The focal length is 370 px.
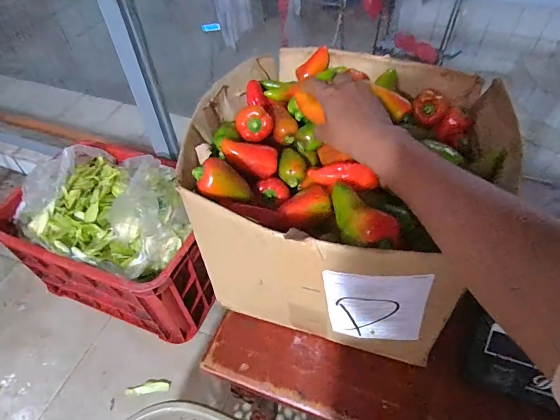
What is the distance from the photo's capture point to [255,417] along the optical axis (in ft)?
2.760

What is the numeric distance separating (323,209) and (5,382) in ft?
3.186

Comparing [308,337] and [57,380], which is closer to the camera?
[308,337]

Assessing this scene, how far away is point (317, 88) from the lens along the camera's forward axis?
0.416m

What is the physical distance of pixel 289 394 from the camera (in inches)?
19.65

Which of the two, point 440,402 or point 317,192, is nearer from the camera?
point 317,192

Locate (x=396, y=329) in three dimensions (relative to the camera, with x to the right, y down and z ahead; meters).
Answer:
(0.137, 0.140, 0.434)

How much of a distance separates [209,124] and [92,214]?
509 mm

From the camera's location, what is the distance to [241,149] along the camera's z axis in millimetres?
456

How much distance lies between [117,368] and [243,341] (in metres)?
0.560

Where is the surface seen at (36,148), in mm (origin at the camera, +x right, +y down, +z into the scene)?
(-891, -223, 1348)

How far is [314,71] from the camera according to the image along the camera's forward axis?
58.1cm

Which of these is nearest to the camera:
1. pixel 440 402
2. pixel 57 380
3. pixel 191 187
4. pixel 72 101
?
pixel 191 187

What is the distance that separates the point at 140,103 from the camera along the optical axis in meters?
0.889

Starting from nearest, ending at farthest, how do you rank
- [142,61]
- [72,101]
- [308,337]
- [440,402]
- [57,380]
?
[440,402] < [308,337] < [142,61] < [57,380] < [72,101]

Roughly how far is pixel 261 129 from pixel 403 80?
243 mm

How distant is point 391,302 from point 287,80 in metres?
0.402

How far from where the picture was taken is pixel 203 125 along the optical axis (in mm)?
486

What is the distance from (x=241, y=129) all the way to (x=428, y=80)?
28.7cm

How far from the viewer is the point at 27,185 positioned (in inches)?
36.55

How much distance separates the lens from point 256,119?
480 millimetres

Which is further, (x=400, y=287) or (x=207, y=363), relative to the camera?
(x=207, y=363)

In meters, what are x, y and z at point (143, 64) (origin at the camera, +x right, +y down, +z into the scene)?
(-0.302, -0.321, 0.818)
